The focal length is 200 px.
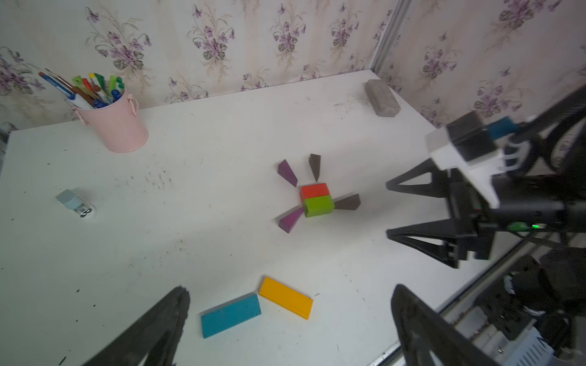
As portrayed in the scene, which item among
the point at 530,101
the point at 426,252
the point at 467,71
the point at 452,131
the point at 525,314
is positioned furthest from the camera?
the point at 467,71

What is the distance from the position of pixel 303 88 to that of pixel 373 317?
2.082 feet

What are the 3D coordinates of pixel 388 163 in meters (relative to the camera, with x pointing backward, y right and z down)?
(-0.572, 0.276, -0.044)

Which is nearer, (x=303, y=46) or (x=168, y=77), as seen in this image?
(x=168, y=77)

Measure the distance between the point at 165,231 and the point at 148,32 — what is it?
0.428m

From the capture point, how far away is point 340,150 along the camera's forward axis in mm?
573

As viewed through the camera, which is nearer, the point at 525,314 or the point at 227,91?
the point at 525,314

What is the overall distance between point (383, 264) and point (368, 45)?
2.682 ft

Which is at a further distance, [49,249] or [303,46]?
[303,46]

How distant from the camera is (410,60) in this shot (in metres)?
0.792

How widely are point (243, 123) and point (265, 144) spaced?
93mm

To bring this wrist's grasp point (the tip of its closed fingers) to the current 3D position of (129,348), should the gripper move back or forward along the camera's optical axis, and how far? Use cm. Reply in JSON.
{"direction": "back", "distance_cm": 3.2}

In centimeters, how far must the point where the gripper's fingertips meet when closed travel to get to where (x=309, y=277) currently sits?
31.4

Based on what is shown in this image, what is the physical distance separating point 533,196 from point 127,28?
72.7cm

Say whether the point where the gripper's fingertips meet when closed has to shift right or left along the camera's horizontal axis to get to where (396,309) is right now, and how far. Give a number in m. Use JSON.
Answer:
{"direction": "right", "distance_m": 0.047}

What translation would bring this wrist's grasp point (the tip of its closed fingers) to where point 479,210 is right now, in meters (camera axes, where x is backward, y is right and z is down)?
(-0.129, 0.207, -0.019)

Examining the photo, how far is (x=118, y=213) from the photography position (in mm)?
399

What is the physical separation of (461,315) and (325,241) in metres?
0.276

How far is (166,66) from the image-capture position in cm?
53.7

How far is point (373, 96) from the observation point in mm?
714

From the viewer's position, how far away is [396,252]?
43.2 cm

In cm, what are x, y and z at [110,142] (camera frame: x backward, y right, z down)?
(-44.3, -38.6, -7.6)

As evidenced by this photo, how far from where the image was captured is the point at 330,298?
368 millimetres

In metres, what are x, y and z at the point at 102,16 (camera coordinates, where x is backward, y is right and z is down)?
(-0.421, -0.383, -0.315)

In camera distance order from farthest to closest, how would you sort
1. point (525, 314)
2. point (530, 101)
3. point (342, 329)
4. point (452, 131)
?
point (530, 101), point (525, 314), point (342, 329), point (452, 131)

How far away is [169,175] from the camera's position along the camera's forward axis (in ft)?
1.510

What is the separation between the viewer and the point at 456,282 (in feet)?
1.363
